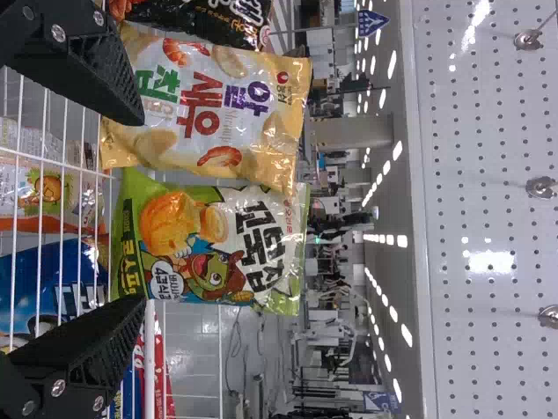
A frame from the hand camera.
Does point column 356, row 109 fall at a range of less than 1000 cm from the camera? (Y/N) Y
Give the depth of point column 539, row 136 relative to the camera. 39.9 cm
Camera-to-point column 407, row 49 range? 43.3 cm
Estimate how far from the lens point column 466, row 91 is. 41.6 cm
